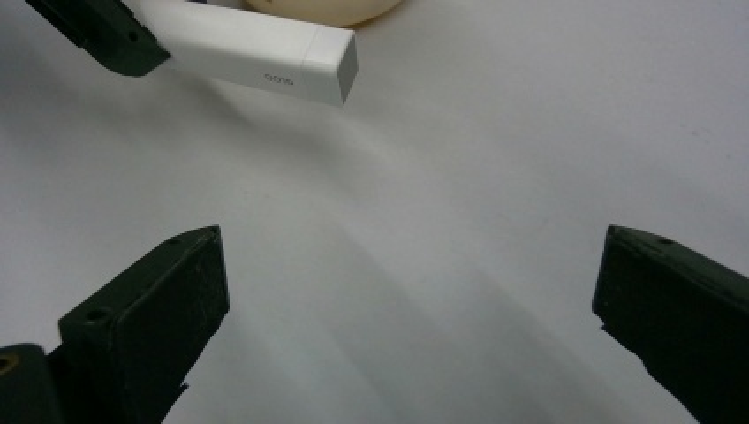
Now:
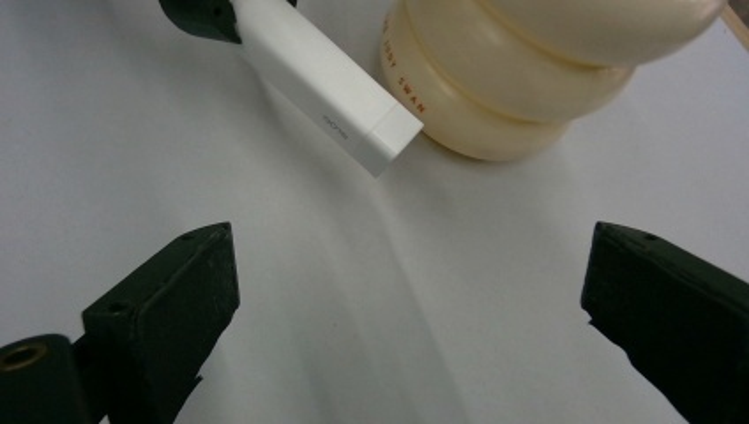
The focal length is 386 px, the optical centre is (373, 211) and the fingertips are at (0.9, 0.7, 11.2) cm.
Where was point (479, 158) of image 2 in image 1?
[374, 17]
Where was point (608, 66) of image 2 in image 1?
out of view
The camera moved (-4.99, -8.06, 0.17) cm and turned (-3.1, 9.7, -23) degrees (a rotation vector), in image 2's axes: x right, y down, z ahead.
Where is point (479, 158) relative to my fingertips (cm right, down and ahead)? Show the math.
Match in image 1: (374, 17)
Lens distortion: small
With the camera's turn undone = (374, 17) rotated by (3.1, -9.7, 23) degrees = (391, -5)
Parallax in y = -5 - 158 = -163 px
Pixels from centre = -5 - 211 = -216 px
Depth = (focal length * move down - pixels from centre * move ahead) / parallax = (386 * (-8.06) - (-216) * 0.17) / (-163) = (-3111.16 - (-36.72)) / (-163) = -3074.44 / (-163) = 18.9 cm
Right of the camera = (x - centre x) * depth / focal length = (479 - 373) * 18.9 / 386 = 5.2 cm
Down from the camera = (y - centre y) * depth / focal length = (158 - 211) * 18.9 / 386 = -2.6 cm
From the fingertips = (right, down, depth) - fingertips = (5.2, -2.6, 18.9) - (0.9, 0.7, 11.2) = (4.3, -3.3, 7.7) cm
Would the fingertips close on that exact spot? no
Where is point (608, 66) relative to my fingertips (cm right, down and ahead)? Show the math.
Match in image 1: out of view, so can't triangulate
Estimated depth: about 13.0 cm
Right of the camera = (x - centre x) * depth / focal length = (608 - 373) * 13.0 / 386 = 7.9 cm
Down from the camera = (y - centre y) * depth / focal length = (66 - 211) * 13.0 / 386 = -4.9 cm
From the fingertips = (right, down, depth) - fingertips = (7.9, -4.9, 13.0) - (0.9, 0.7, 11.2) = (7.0, -5.6, 1.8) cm
Would the fingertips close on that exact spot? no
